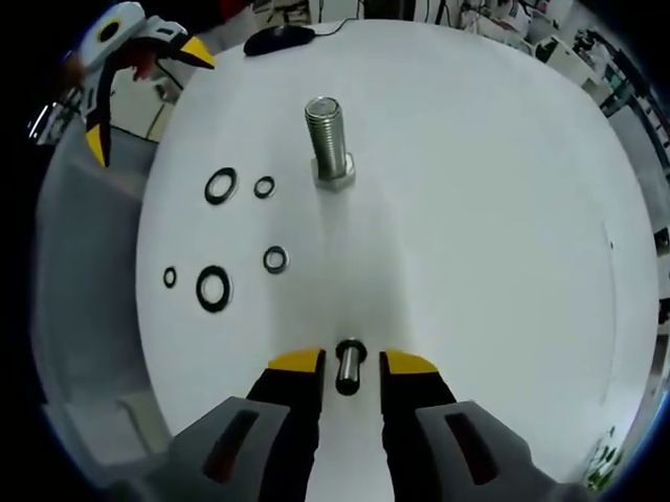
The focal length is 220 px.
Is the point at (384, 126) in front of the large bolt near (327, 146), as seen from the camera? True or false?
False
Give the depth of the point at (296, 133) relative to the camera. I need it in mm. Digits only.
168
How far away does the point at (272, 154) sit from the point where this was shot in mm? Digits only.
165
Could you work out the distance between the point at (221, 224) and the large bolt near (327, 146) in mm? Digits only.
103
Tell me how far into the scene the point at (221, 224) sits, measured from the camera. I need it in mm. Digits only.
156
